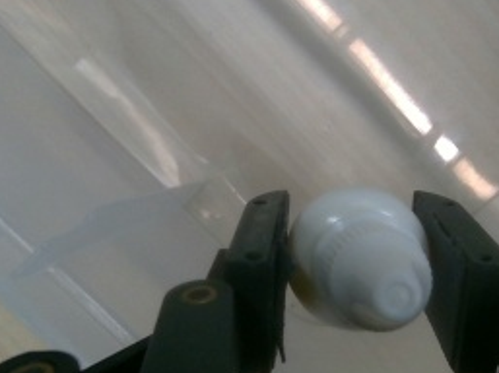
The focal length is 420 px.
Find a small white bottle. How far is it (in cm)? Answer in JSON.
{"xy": [360, 259], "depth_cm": 7.6}
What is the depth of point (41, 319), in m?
0.19
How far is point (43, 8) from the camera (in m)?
0.18
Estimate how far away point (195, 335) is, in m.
0.06
